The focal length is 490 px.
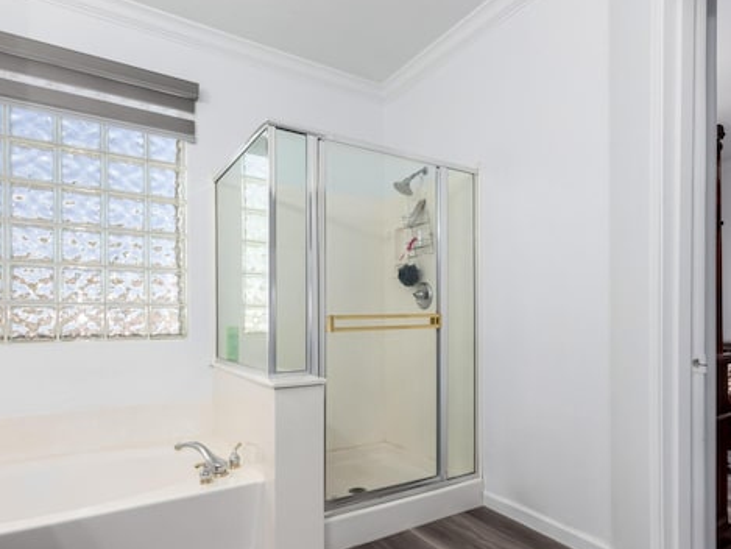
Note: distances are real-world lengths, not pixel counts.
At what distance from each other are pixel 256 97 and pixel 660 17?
2.23m

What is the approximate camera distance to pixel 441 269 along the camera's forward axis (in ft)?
8.18

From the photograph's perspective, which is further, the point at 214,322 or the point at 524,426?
the point at 214,322

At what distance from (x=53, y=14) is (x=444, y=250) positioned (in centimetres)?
220

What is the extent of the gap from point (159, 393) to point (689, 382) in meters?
2.40

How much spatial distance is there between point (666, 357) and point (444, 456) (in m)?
1.36

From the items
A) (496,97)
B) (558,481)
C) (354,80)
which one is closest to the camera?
(558,481)

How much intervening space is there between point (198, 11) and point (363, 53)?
934mm

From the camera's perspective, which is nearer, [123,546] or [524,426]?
[123,546]

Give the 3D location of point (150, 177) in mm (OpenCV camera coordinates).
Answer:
(-1137, -515, 2707)

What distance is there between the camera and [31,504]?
214 cm

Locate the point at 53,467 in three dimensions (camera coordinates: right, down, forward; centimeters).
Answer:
(-136, 85, 222)

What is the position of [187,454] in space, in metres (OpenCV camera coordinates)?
(-0.86, 0.88, 2.42)

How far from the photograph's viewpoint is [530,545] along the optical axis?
1.99m

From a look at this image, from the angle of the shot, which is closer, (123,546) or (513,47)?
(123,546)

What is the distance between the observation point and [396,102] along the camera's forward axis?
3357mm

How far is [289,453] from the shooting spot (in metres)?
1.88

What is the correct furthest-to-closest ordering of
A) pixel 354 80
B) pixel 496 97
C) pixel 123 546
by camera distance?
1. pixel 354 80
2. pixel 496 97
3. pixel 123 546

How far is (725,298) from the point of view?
4644 mm

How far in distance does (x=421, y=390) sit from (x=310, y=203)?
1.12 metres

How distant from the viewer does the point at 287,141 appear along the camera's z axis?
210cm

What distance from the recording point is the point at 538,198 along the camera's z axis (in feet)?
7.22

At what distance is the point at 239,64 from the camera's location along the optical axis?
9.69 ft
